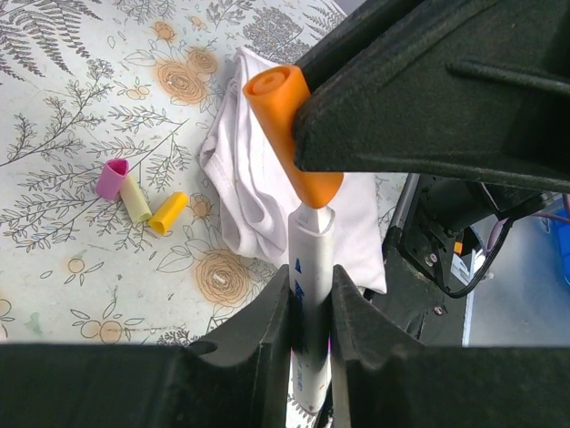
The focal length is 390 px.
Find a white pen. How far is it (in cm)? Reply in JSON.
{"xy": [310, 264], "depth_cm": 10.3}
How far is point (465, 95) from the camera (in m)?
0.083
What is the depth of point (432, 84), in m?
0.078
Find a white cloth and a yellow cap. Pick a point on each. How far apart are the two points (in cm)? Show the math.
White cloth: at (240, 173), depth ≈ 29.3 cm
Yellow cap: at (169, 210), depth ≈ 25.4 cm
Offset across the image ≈ 4.8 cm
Depth offset = 29.3 − 25.4 = 3.9 cm
Straight-line distance = √(offset across the image² + depth offset²) = √(4.8² + 3.9²) = 6.2 cm
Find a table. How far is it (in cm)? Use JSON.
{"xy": [41, 91], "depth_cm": 24.7}
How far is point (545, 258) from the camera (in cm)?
64.0
